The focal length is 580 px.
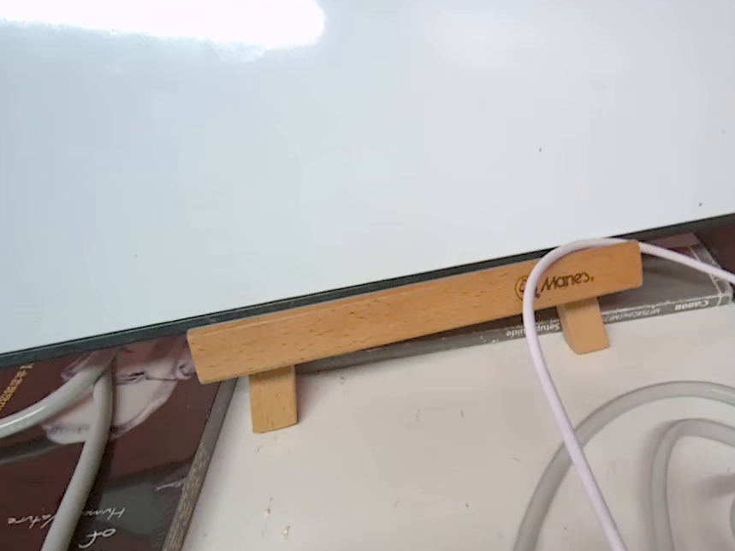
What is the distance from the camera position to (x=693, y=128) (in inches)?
10.17

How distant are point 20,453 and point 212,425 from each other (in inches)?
2.81

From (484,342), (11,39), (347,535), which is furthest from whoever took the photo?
(484,342)

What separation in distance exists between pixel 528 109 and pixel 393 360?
131 millimetres

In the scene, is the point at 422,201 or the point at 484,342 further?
the point at 484,342

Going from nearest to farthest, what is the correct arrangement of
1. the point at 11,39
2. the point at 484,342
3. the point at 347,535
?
the point at 347,535 < the point at 11,39 < the point at 484,342

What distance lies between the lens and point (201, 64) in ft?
0.812

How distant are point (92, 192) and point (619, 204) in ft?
0.706

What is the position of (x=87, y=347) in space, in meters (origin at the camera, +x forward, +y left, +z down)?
(0.257, 0.103, 0.028)

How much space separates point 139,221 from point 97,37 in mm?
60

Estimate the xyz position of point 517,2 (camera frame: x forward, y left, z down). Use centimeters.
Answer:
(25.0, -6.5, -10.7)

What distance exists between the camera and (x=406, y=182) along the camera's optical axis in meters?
0.255

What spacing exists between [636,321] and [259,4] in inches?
8.64

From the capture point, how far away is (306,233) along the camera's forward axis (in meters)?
0.255

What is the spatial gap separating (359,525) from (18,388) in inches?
6.79

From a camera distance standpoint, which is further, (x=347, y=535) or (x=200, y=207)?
(x=200, y=207)

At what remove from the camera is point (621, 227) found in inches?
10.30

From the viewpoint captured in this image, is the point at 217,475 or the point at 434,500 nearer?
the point at 434,500

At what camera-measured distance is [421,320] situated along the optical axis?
243 millimetres

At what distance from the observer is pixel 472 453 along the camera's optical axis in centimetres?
24.2

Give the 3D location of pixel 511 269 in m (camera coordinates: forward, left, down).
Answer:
(0.244, -0.062, -0.003)

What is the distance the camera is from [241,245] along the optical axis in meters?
0.255

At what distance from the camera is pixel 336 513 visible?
0.233 m
